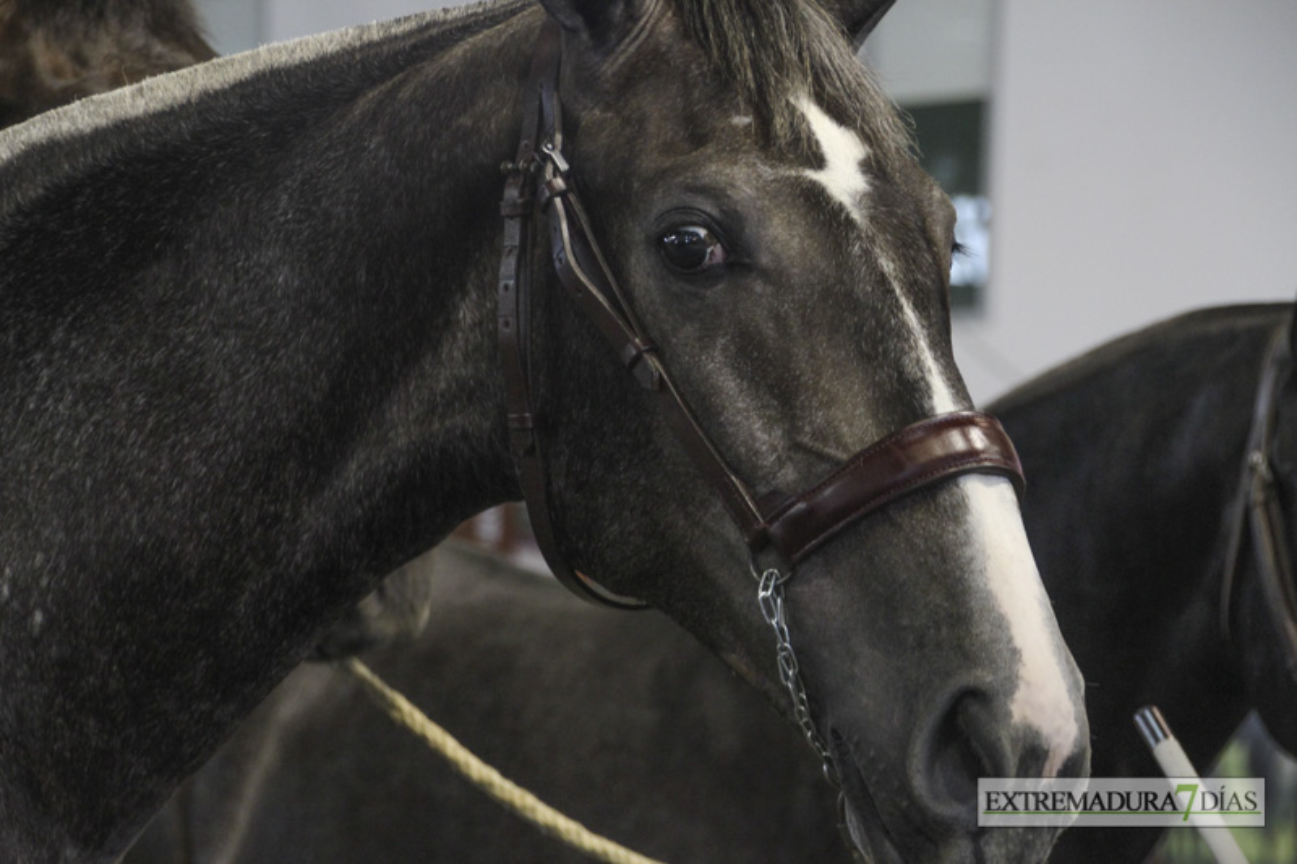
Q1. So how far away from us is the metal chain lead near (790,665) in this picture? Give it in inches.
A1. around 51.0 in

